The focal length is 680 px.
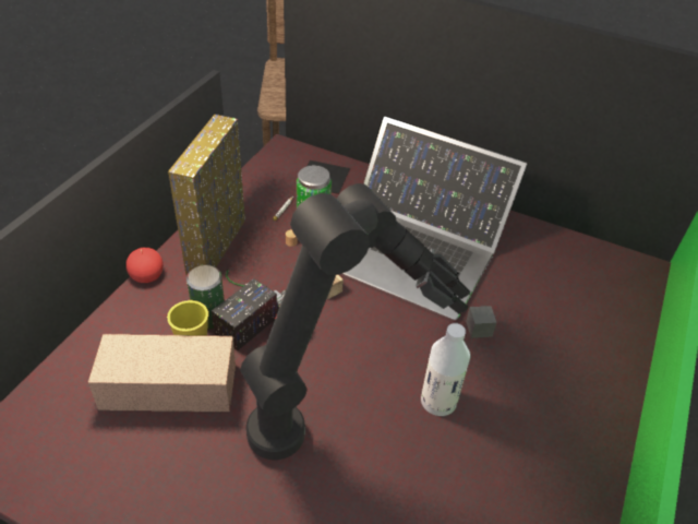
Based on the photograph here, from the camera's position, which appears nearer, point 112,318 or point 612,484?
point 612,484

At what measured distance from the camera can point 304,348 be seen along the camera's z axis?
1017 mm

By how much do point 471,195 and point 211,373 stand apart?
2.367ft

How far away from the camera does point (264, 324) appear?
4.443 feet

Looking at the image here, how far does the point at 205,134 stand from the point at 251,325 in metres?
0.393

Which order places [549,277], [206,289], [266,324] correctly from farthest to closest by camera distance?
[549,277]
[266,324]
[206,289]

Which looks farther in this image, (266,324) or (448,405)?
(266,324)

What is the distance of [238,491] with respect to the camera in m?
1.113

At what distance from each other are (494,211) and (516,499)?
648mm

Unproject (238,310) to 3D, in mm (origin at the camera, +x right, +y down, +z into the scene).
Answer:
(-212, 93, 1297)

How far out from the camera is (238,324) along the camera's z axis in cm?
127.3

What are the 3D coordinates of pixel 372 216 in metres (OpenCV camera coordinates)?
(0.037, -0.072, 1.078)

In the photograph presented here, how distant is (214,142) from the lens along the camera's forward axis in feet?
4.386

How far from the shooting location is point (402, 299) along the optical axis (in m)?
1.429

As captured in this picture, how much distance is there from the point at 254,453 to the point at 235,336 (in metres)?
0.232

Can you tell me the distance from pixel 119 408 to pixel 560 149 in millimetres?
1114

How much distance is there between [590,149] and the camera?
1.552 meters

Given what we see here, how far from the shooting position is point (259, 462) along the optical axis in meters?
1.152

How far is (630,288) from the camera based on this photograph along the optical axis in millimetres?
1495

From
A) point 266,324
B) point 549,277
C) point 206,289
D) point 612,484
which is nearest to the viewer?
point 612,484

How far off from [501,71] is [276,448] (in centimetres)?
96.2

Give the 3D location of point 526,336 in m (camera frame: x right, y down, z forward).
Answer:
(0.362, 0.153, 1.381)

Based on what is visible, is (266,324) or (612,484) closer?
(612,484)
